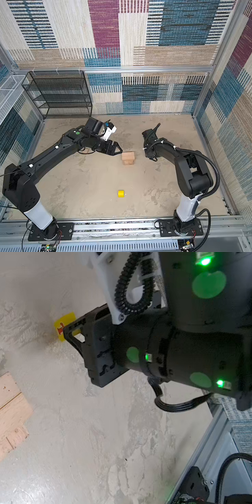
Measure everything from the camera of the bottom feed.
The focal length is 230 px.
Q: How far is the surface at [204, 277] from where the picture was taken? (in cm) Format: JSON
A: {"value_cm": 15.9}
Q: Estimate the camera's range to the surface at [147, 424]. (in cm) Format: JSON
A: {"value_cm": 47.6}
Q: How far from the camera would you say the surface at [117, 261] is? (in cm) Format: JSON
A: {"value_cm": 23.2}
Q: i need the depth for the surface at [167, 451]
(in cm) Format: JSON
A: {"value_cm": 50.6}
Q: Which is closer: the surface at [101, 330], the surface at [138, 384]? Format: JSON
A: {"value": "surface at [101, 330]"}
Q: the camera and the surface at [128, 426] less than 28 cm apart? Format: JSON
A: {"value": false}
